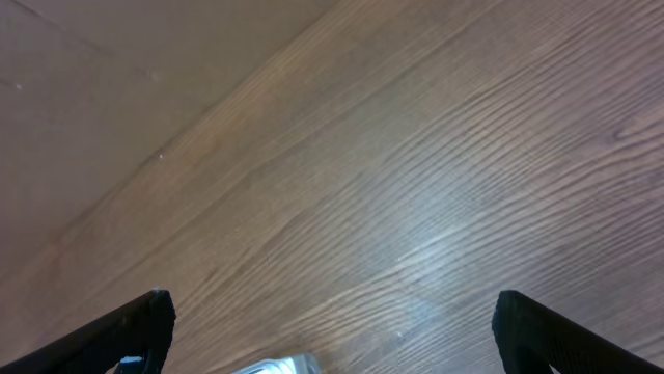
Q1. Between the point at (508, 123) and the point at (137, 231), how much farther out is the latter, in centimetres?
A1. ~20.3 centimetres.

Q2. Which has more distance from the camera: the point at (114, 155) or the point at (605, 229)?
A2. The point at (114, 155).

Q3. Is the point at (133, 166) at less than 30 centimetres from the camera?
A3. No.

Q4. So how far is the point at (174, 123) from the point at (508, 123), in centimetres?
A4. ~49.9 centimetres.

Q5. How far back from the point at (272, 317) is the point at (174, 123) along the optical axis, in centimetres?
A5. ~11.5 centimetres.

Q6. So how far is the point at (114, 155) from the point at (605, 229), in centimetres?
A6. ~67.9 centimetres.

